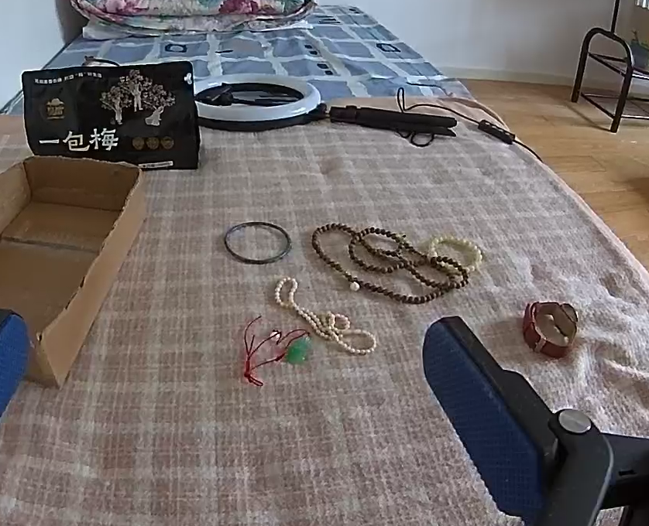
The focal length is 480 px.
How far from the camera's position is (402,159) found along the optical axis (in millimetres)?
675

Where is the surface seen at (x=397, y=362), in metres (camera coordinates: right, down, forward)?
(0.064, 0.086, 0.402)

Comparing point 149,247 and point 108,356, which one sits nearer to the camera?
point 108,356

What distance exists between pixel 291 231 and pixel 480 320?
0.736 feet

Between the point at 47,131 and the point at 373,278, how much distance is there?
45.1cm

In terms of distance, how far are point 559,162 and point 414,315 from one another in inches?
51.31

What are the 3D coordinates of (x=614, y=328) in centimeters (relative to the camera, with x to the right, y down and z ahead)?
(31.1, 8.1, 43.8)

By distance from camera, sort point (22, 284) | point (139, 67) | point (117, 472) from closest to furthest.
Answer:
point (117, 472)
point (22, 284)
point (139, 67)

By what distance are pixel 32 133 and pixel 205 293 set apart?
0.345 m

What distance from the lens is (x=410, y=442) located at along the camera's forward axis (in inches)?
13.56

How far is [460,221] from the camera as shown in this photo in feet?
1.852

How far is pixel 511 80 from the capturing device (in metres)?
2.076

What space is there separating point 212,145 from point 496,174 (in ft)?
1.378

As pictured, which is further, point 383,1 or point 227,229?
point 383,1

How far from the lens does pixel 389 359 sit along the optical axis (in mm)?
404

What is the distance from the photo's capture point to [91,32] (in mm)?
1125

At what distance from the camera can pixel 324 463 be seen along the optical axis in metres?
0.325

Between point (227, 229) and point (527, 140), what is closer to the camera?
point (227, 229)

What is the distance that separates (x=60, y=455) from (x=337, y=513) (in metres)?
0.199

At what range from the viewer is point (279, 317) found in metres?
0.427

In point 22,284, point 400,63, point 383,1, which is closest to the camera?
point 22,284

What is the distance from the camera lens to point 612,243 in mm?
549

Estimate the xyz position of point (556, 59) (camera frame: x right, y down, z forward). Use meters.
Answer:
(1.221, -0.934, 2.051)
